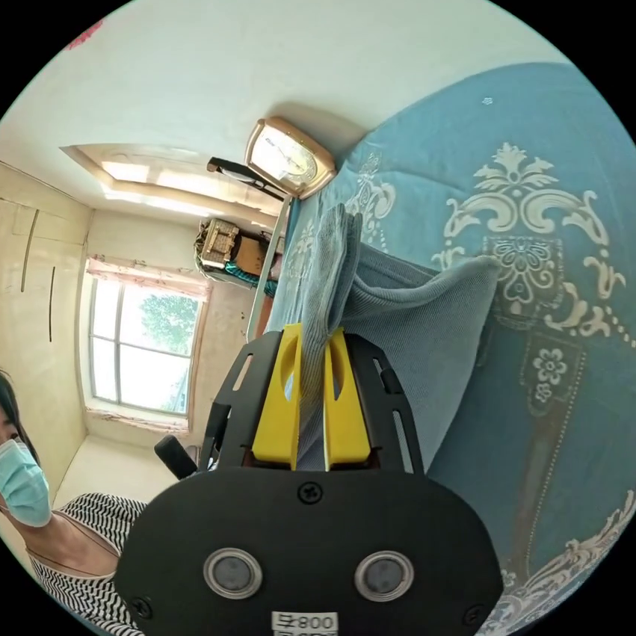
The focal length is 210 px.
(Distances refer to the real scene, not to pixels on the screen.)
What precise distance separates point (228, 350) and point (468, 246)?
4224 millimetres

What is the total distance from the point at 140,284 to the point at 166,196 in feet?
6.443

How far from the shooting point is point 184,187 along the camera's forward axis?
188.6cm

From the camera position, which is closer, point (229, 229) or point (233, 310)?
point (229, 229)

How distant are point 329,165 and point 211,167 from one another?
976mm

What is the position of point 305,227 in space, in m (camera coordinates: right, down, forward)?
(-0.069, -0.504, 1.110)

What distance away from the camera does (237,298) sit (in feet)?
12.441

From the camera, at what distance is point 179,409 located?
388.5cm

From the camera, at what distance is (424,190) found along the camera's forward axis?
1.348 ft

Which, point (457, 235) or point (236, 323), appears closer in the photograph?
point (457, 235)

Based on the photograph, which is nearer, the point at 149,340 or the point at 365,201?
the point at 365,201

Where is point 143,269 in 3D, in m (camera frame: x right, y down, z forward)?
(-3.124, -0.928, 2.918)

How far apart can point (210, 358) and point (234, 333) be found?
2.339 ft

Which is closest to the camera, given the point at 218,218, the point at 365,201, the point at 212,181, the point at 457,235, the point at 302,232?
the point at 457,235

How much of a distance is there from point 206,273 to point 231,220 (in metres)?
0.904

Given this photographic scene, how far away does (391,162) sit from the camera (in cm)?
53.3

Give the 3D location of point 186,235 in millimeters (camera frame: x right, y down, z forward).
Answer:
(-2345, -1528, 3170)

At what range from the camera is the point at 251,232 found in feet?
9.483

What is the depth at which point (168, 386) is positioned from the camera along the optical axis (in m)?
3.706

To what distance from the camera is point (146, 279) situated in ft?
9.899

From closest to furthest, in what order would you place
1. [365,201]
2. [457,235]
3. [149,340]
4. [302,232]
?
[457,235]
[365,201]
[302,232]
[149,340]

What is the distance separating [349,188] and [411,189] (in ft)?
1.228

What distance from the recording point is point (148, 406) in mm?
3539
